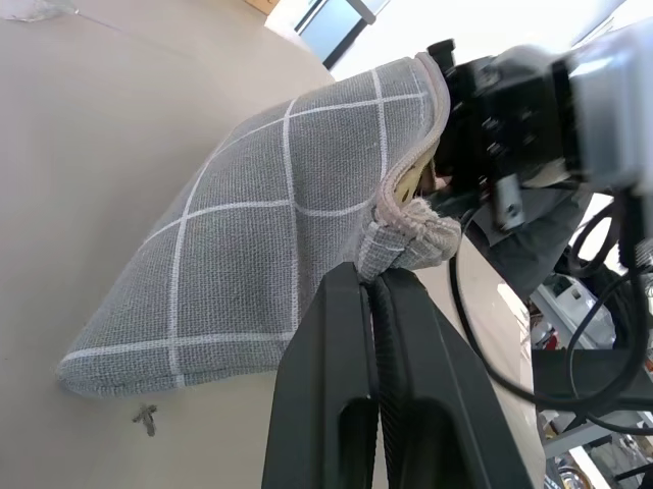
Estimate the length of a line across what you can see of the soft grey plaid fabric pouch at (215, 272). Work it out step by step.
True size ≈ 13.1 cm
Endpoints: (58, 373), (443, 128)
Size in pixels = √((443 - 58)² + (373 - 128)²) = 456 px
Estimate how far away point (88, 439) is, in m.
0.101
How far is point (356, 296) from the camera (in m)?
0.076
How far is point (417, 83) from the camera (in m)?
0.149
